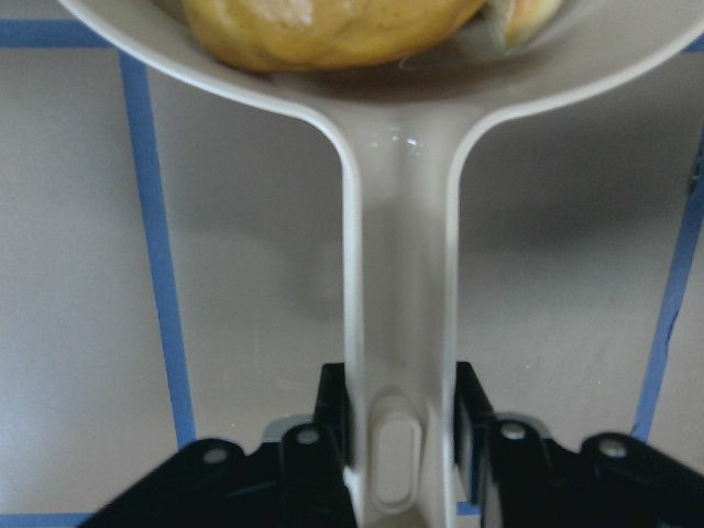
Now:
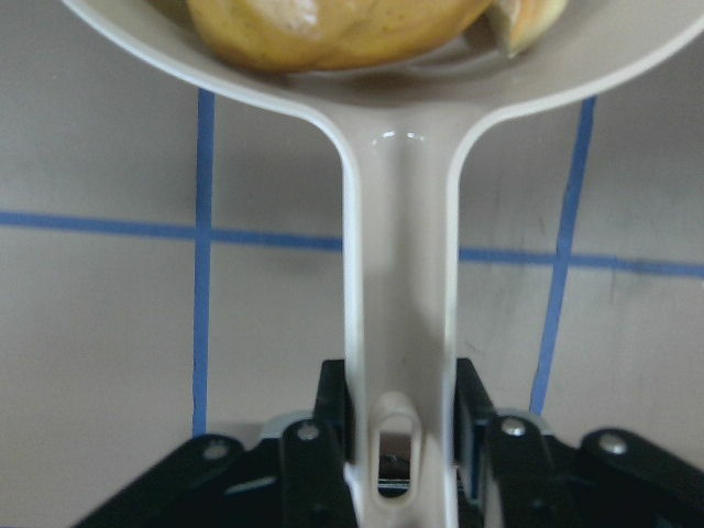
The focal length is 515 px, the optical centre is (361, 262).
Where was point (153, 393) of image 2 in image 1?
out of view
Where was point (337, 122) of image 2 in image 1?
moved
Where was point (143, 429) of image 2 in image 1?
out of view
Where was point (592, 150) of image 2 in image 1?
[666, 388]
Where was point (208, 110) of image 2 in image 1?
[181, 395]
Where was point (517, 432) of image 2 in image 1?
on the gripper
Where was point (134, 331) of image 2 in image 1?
out of view
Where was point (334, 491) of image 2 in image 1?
on the gripper
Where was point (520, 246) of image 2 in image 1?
hidden
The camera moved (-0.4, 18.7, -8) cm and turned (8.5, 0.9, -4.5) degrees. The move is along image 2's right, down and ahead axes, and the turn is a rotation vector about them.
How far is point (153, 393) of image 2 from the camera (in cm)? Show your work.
Match in image 1: out of view, so can't triangulate
Estimated depth ~ 35.3 cm
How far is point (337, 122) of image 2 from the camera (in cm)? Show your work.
Match in image 1: it moved, so can't triangulate
Estimated depth ~ 13.5 cm
